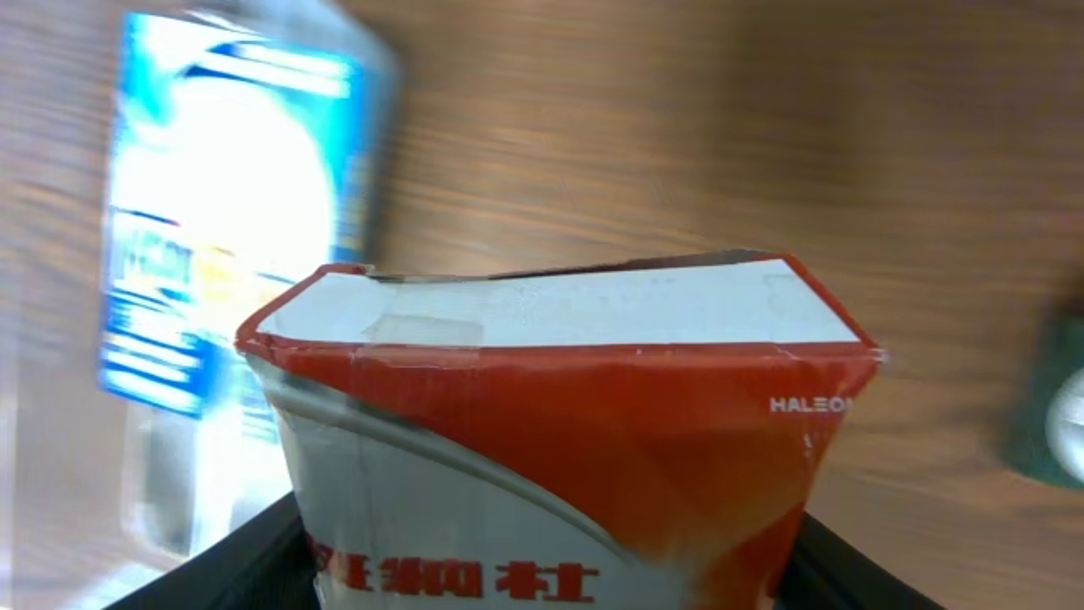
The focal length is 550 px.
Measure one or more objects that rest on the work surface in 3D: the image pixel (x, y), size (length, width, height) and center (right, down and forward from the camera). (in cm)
1. blue and white package: [243, 160], [17.0, 11.2, 3.3], [-13.7, -3.2, 25.1] cm

